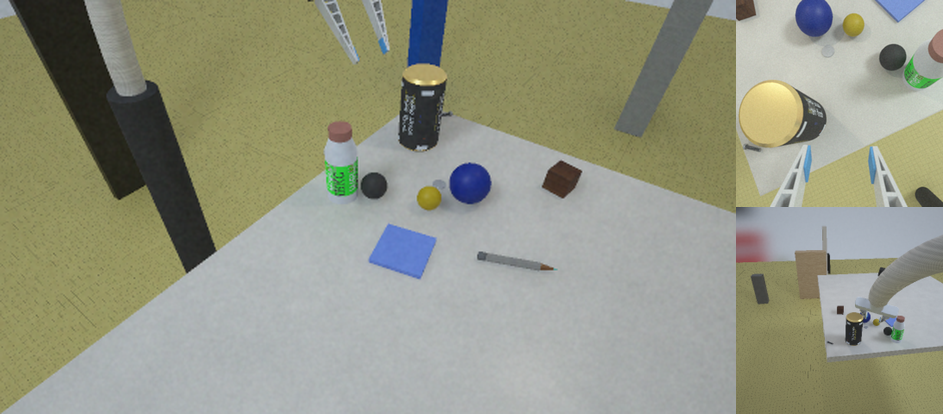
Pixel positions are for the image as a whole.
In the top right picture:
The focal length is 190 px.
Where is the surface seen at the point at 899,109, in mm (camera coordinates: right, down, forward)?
(88, 9, 284)

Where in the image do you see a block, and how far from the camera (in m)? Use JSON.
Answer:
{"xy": [741, 8], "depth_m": 0.315}

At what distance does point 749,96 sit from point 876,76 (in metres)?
0.184

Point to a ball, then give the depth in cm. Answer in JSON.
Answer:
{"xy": [892, 57], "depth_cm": 25.9}

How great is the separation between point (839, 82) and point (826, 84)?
0.021 meters

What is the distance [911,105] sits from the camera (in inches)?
11.14

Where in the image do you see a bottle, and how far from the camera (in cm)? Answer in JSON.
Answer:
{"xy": [934, 59], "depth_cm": 18.8}

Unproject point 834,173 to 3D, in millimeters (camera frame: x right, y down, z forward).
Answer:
(-27, 411, 1137)

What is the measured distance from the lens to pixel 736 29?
34.0cm

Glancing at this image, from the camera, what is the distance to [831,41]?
31.3 centimetres

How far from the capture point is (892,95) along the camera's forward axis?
288mm

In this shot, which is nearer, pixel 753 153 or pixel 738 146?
pixel 753 153

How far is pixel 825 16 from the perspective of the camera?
27.1cm

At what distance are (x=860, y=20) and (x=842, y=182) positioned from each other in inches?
40.37

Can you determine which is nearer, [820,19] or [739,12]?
[820,19]

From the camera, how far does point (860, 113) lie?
29.1 centimetres

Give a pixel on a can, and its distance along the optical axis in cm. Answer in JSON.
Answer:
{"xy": [780, 115], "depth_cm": 17.9}

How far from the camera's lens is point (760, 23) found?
0.335 meters

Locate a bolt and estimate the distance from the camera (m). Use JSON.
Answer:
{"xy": [751, 147], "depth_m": 0.299}

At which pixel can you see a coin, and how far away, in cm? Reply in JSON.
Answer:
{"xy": [828, 51], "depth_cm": 31.0}

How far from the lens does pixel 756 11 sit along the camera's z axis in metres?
0.340

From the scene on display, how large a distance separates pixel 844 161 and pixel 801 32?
0.942 m

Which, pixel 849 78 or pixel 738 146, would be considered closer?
pixel 849 78
